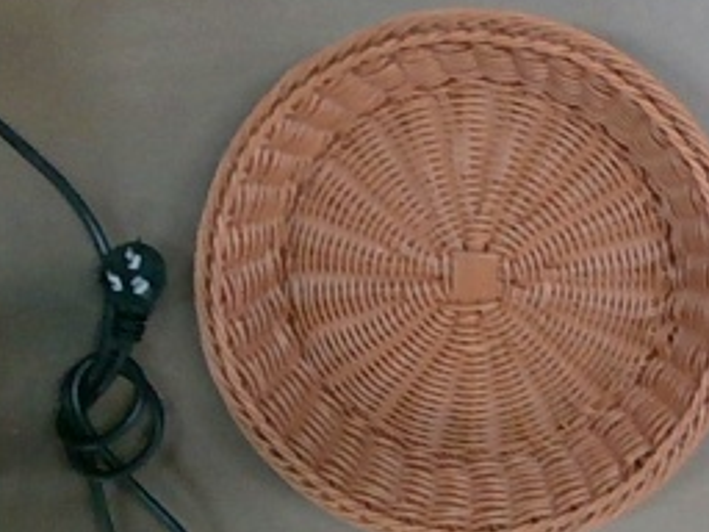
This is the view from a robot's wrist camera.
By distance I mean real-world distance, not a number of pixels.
The Euclidean distance from point (62, 386) to point (605, 430) measures 31 centimetres.
Looking through the camera, point (546, 489) is about 60 centimetres away.
The z-distance from the camera to point (627, 117) is 55 centimetres.
Taking depth into account, point (433, 264) and point (317, 314) are 7 centimetres apart.
By my estimate, point (605, 430) is 60 centimetres from the camera.
